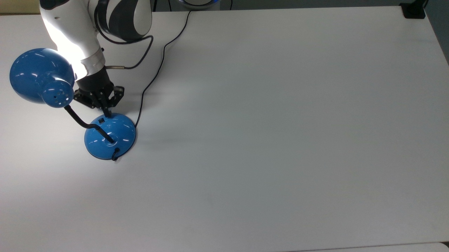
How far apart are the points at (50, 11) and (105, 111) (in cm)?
31.8
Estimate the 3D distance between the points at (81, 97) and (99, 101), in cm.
4.4
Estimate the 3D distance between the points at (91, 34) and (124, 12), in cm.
9.0
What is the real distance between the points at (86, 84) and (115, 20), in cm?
18.0
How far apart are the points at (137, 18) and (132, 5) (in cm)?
2.6
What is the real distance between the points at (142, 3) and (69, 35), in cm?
15.9
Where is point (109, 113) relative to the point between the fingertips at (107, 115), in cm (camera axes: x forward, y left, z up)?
-1.6, -1.0, 0.5
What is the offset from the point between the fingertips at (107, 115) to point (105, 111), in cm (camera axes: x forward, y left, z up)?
-2.7, -0.4, 0.9
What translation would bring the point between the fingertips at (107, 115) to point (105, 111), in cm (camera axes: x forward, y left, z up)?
-3.0, -0.4, 1.0
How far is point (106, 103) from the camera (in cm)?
81.2
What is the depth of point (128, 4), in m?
0.629
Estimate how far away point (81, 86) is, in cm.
73.6
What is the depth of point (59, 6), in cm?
57.8
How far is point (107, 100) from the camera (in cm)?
83.8
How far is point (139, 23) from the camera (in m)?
0.649
